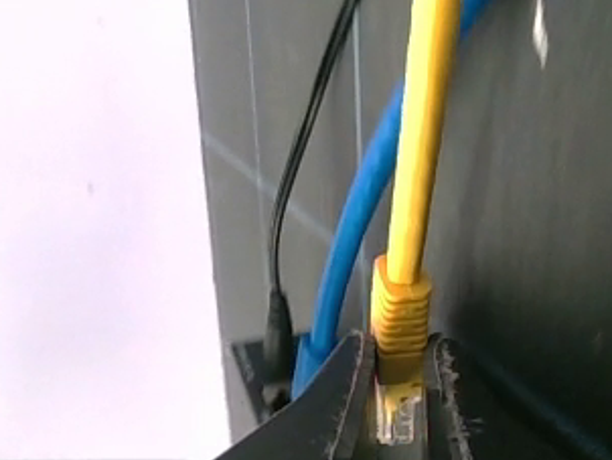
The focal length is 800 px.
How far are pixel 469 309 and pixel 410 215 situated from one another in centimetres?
3.0

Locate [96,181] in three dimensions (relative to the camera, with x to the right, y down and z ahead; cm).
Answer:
(-11.0, -2.5, 44.1)

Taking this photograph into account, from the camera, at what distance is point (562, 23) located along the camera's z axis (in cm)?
10.2

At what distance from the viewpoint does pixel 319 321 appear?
18.0 centimetres

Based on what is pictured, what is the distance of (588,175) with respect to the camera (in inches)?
3.96

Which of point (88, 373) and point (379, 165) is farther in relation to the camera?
point (88, 373)

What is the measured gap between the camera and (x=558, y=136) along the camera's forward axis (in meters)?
0.106

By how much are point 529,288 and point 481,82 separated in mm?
34

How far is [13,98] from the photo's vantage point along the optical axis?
0.421 metres

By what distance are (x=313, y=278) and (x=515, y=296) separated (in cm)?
11.7

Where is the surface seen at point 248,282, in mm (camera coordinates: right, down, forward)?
(-23, 22, 332)

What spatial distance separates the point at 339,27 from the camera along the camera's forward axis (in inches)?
7.15

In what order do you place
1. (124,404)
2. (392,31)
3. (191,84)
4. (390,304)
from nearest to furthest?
(390,304) → (392,31) → (191,84) → (124,404)

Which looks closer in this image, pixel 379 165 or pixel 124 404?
pixel 379 165

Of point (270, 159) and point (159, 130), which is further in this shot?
point (159, 130)

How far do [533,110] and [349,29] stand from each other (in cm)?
7.8

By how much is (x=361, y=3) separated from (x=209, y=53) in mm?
185

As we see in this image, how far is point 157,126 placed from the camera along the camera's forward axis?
0.441 meters

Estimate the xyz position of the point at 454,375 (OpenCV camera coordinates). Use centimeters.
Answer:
(2.3, 2.3, 12.0)

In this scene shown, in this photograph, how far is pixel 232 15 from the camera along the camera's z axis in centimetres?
29.5

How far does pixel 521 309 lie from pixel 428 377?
0.065 feet

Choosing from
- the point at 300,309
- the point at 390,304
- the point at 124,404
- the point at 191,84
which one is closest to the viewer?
the point at 390,304

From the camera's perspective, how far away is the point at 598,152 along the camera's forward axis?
0.098 meters
